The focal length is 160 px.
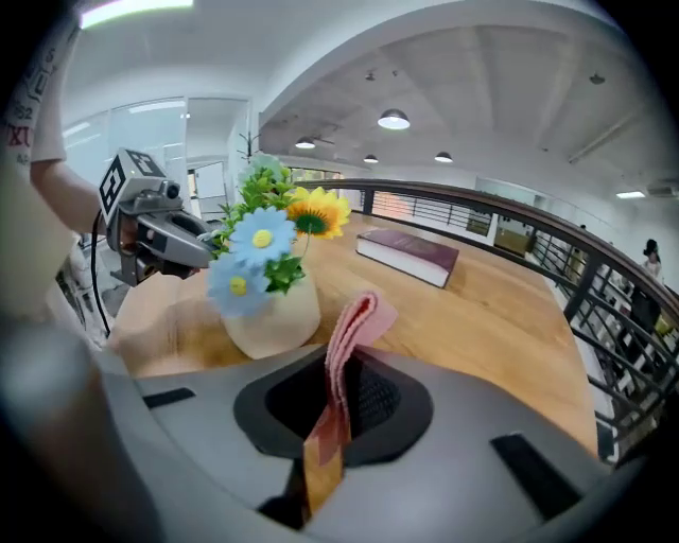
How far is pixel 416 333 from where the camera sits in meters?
0.193

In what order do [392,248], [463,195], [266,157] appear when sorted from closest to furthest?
[266,157]
[392,248]
[463,195]

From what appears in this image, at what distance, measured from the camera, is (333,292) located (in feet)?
0.877

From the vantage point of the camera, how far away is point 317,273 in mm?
318

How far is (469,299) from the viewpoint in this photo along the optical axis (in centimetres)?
25.9

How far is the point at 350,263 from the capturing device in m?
0.363

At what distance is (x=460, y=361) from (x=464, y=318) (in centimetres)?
8.8

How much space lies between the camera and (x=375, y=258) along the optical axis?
0.379 m

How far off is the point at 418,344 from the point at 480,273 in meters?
0.347

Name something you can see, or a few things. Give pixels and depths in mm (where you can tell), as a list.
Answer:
- yellow sunflower [315,212]: 180 mm
- cream pot [271,318]
- cloth [355,322]
- railing [499,222]

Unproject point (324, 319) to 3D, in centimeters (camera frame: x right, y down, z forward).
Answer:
(-2.2, 7.1, 21.0)

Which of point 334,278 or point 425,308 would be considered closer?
point 425,308

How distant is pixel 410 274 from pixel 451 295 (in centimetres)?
9.4

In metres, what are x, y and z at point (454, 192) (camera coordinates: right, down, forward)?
(0.545, -0.357, 0.631)

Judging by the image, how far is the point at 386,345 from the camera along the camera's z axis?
0.583 ft

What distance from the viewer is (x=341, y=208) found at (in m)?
0.184

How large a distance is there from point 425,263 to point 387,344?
190 millimetres

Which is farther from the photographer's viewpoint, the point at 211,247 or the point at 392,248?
the point at 392,248
